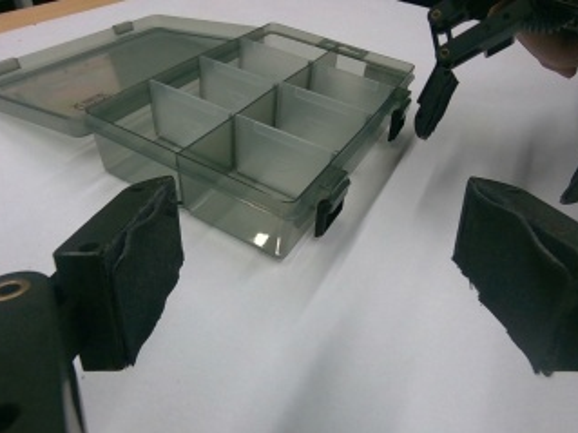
Prompt: Looking at this photo, what's the depth of the black latches seen at <330, 207>? No need to be exact.
Response: 0.20 m

Prompt: Report the depth value at the point at <158, 348>. No need to be exact.
Response: 0.16 m

Prompt: What's the range from the camera to the point at <303, 17>? No need to be exact.
Response: 0.48 m

Prompt: I'm wondering how far the black latches seen at <330, 207> is from the point at <472, 127>. No need to be exact.
Response: 0.20 m

Prompt: How far are the point at <62, 87> and the point at <401, 212> from each other? No need to be exact.
Response: 0.27 m

